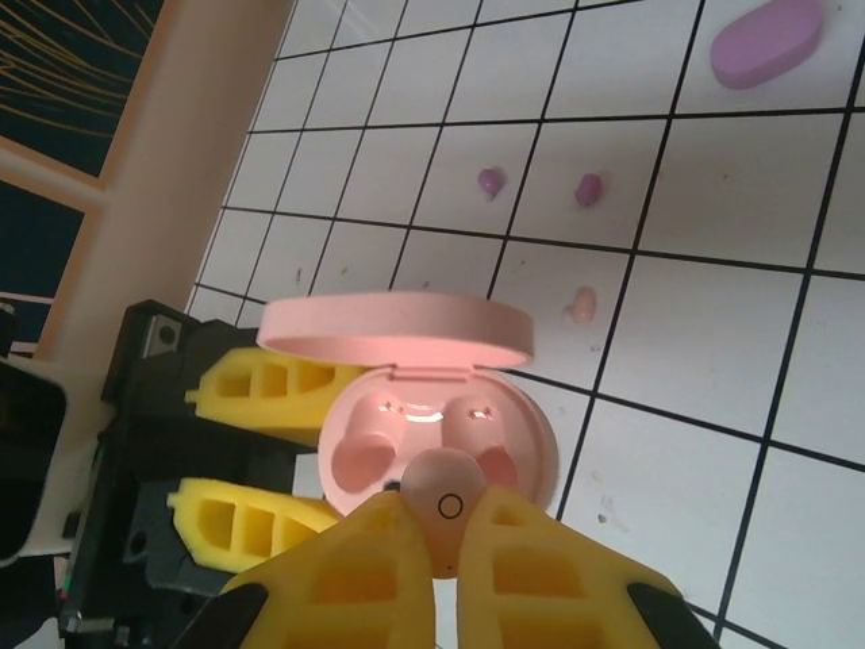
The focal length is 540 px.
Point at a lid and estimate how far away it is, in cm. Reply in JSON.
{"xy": [371, 330], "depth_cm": 9.3}
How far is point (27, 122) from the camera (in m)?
0.56
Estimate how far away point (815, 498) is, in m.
0.28
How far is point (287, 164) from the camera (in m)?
0.60
